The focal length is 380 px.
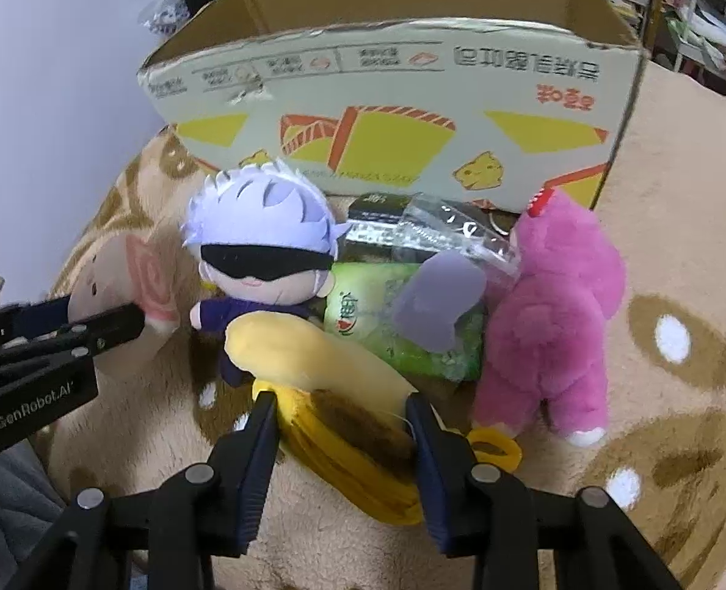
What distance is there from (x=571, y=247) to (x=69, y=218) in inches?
47.00

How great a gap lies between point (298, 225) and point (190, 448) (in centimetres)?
14.3

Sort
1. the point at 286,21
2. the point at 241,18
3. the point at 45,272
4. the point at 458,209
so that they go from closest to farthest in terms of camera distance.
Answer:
the point at 458,209
the point at 241,18
the point at 286,21
the point at 45,272

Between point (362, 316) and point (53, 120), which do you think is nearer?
point (362, 316)

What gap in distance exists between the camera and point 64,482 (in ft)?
0.650

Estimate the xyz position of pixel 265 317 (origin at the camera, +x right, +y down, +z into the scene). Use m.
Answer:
(-0.033, 0.008, 0.125)

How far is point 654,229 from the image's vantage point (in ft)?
0.587

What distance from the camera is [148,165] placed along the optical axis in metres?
0.332

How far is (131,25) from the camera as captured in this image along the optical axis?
0.709 metres

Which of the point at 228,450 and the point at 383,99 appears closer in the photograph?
the point at 228,450

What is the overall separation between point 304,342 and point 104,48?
3.714ft

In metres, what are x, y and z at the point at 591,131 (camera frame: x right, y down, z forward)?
(0.100, -0.071, 0.130)

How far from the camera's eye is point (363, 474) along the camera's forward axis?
0.318 ft

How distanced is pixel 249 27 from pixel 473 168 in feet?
0.705

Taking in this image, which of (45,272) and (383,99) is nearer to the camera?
(383,99)

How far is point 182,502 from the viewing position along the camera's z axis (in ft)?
0.201

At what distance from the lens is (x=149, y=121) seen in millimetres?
948

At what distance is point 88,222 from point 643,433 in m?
1.266

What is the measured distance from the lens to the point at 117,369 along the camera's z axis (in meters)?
0.172

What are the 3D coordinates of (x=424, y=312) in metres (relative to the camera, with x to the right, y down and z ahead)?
(0.025, 0.007, 0.152)

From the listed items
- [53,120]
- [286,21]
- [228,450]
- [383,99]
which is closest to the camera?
[228,450]

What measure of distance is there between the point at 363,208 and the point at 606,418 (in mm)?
145

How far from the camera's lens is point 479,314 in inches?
6.34
